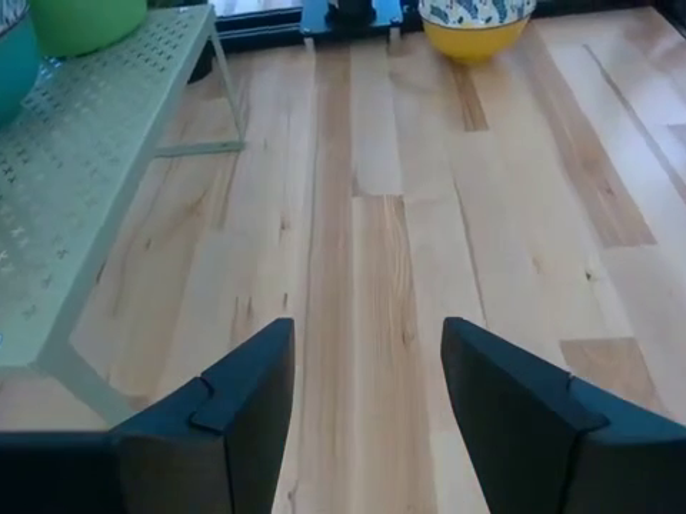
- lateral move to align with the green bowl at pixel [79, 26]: Left 7.2 inches
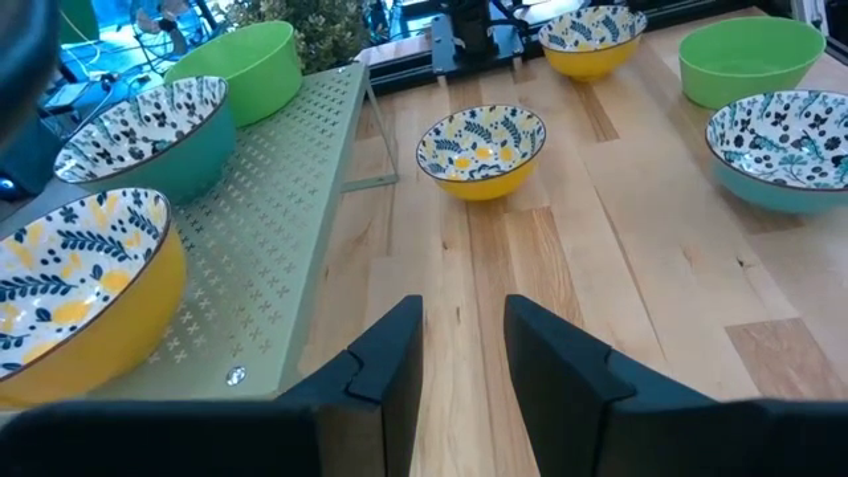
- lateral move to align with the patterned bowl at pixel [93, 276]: Left 7.7 inches
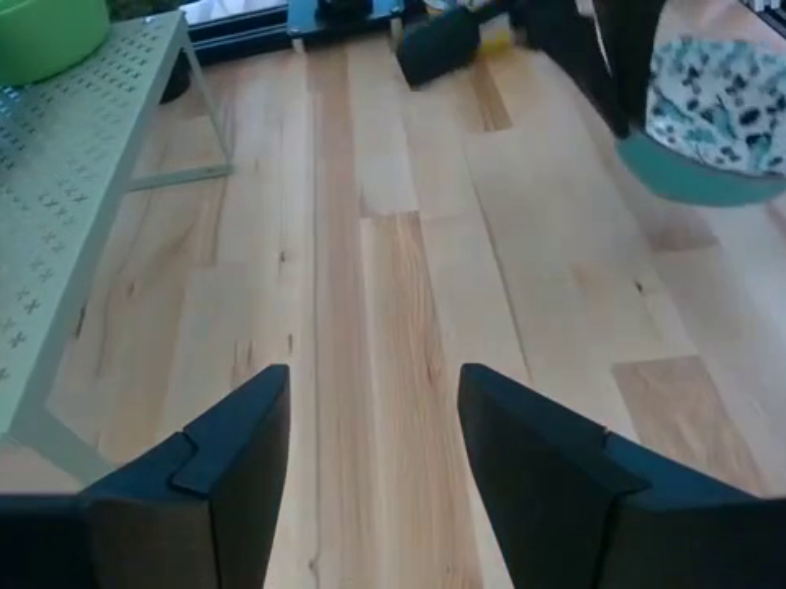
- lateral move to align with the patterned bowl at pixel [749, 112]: Right 9.4 inches
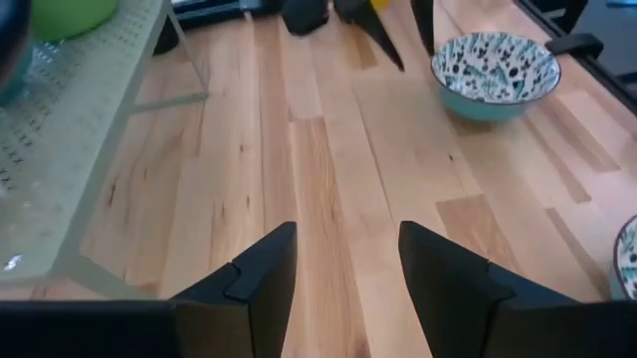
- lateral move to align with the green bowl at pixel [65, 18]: Left 9.6 inches
